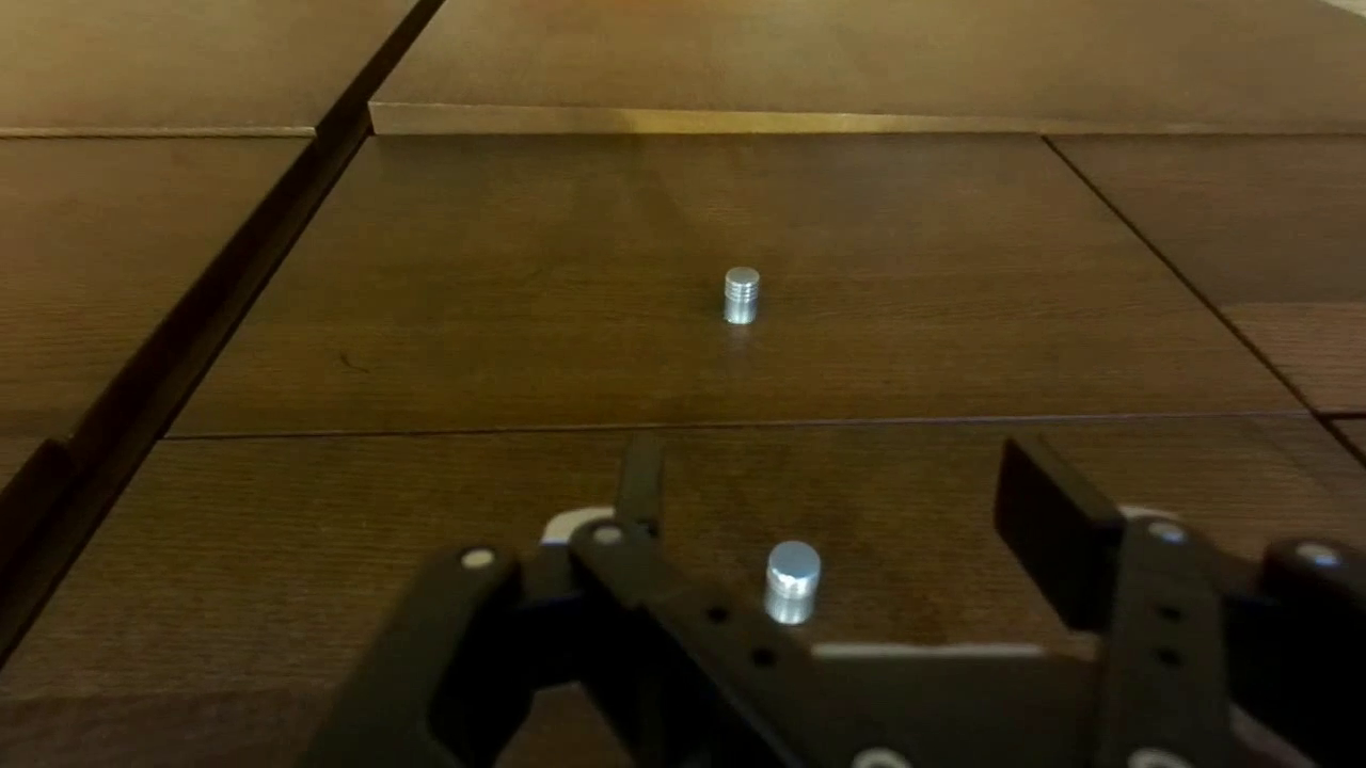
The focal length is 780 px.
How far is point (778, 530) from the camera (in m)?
0.21
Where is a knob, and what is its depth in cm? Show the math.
Location: (742, 294)
Opposite edges: (742, 267), (742, 324)
Span in pixels = 324 - 267 = 57 px
Actual span: about 2.0 cm
Depth = focal length * actual span / span in pixels = 780 * 2.0 / 57 = 27.4 cm
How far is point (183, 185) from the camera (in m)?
0.35
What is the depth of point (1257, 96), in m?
0.45
